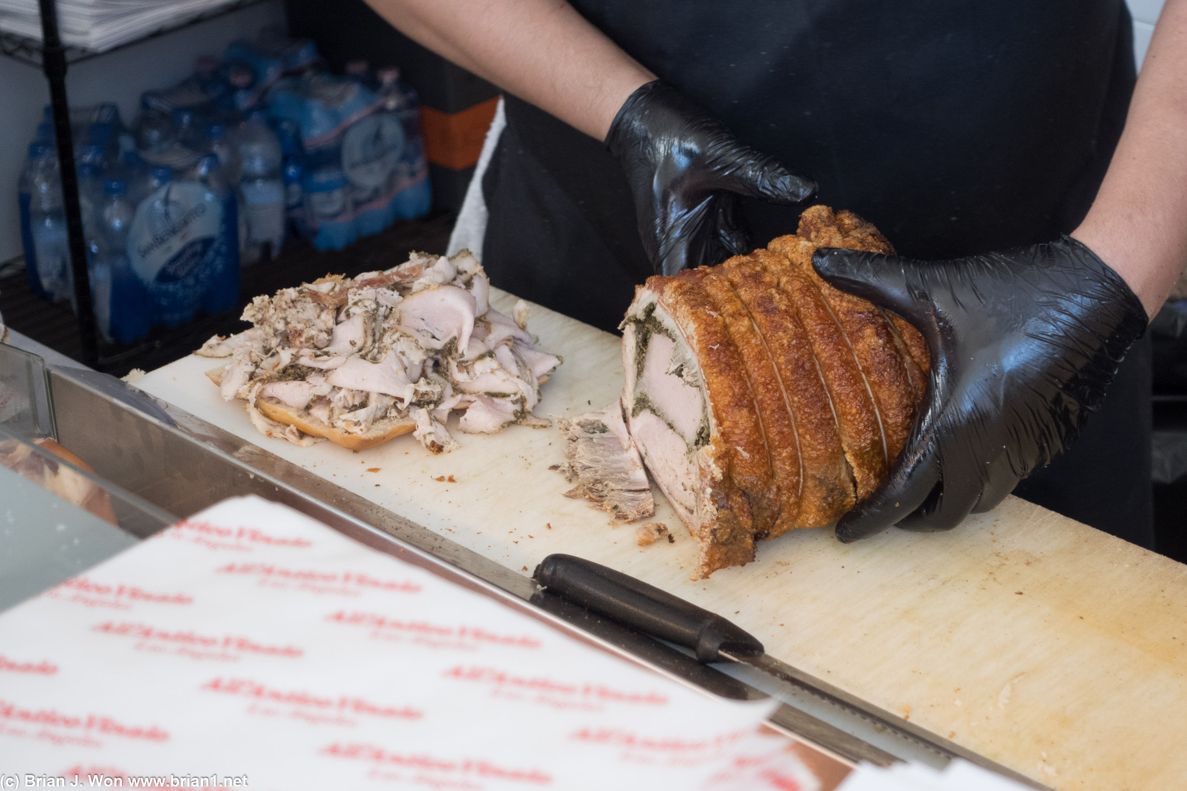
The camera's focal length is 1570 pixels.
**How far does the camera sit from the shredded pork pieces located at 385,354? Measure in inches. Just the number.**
35.0

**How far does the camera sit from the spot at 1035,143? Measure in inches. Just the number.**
37.0

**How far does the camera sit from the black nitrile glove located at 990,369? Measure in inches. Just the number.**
30.3

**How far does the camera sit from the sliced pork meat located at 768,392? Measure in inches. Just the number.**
31.1

